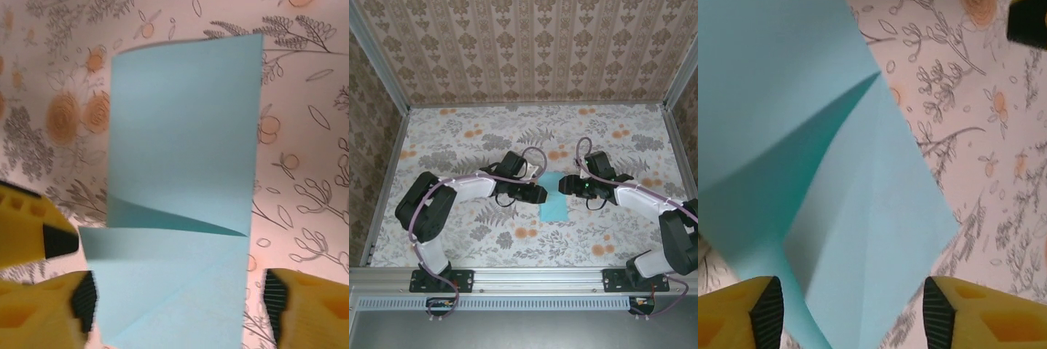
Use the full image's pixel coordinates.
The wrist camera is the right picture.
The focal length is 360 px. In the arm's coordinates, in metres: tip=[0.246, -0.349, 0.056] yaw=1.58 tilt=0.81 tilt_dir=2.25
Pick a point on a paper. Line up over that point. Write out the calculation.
Paper: pixel (894, 189)
Where the gripper would land: (778, 262)
Error right in the picture ~ 0.058 m
Error up in the picture ~ 0.022 m
Picture right, in the arm's axes = (cos(yaw), sin(yaw)) = (cos(1.58), sin(1.58)) = (-0.009, 1.000)
Picture up, in the arm's axes = (-sin(yaw), cos(yaw)) = (-1.000, -0.009)
Move = error right * picture right + error up * picture up = 0.058 * (-0.009, 1.000) + 0.022 * (-1.000, -0.009) = (-0.023, 0.058) m
Goal = tip + move = (0.246, -0.349) + (-0.023, 0.058) = (0.223, -0.291) m
Distance to move = sqrt((-0.023)**2 + 0.058**2) = 0.062 m
Already lined up (within 0.02 m)? 0.062 >= 0.02, so no
